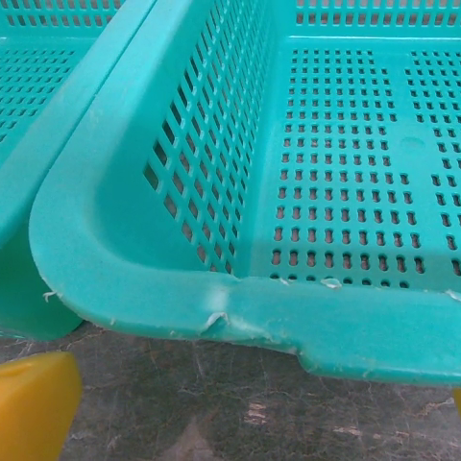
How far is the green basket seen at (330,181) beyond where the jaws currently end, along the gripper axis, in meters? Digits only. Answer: 0.150
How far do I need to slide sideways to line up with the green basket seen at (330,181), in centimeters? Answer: 3.8 right
